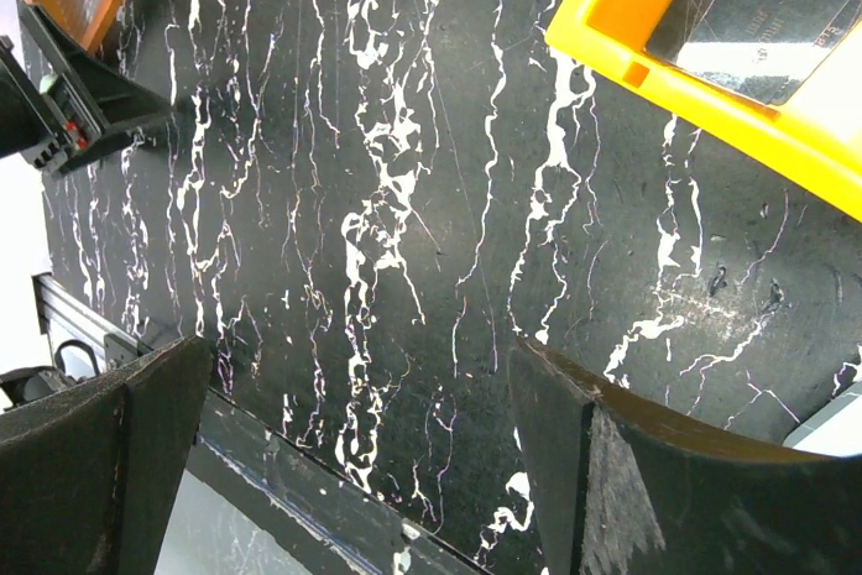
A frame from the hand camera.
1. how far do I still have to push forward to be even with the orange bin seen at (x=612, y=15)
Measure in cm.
approx. 10.8 centimetres
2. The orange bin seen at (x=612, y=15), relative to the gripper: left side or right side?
right
